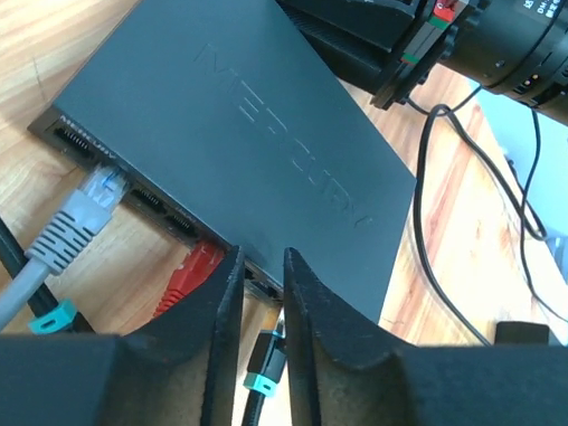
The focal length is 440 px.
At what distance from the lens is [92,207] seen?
0.402 feet

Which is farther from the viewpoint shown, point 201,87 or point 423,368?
point 201,87

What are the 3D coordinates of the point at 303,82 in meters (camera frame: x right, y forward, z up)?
(0.008, 0.182, 0.055)

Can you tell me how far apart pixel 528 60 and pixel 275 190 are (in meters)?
0.124

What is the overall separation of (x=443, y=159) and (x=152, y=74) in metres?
0.245

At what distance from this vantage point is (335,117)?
7.70 inches

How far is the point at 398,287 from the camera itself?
0.856ft

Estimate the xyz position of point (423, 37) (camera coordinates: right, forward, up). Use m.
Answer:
(0.054, 0.170, 0.069)

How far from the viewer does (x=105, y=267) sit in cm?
14.2

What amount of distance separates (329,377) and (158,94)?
4.37 inches

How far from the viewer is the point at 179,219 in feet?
0.478

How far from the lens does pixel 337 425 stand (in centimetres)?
5.8

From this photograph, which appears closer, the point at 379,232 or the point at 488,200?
the point at 379,232

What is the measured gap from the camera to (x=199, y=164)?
142mm

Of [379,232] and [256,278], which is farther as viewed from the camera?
[379,232]

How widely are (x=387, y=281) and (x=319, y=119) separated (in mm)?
83

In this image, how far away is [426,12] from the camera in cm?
16.1
